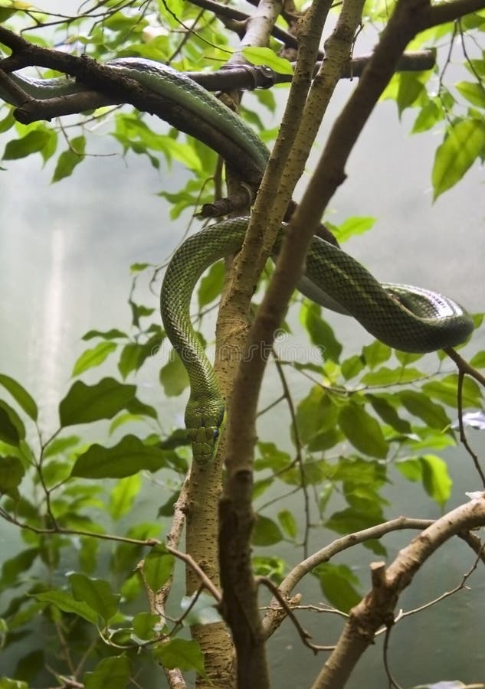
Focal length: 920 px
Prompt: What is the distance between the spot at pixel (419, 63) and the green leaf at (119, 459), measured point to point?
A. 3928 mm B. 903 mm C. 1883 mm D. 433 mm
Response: D.

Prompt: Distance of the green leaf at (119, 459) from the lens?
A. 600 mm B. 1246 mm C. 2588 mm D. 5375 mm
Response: A.

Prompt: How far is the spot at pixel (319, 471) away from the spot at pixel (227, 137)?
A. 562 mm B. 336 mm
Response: B.

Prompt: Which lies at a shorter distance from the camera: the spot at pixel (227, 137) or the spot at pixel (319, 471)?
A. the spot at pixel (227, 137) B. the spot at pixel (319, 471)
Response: A.

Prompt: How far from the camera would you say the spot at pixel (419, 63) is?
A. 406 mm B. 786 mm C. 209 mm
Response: B.

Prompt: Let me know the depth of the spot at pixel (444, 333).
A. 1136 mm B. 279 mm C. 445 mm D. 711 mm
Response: D.

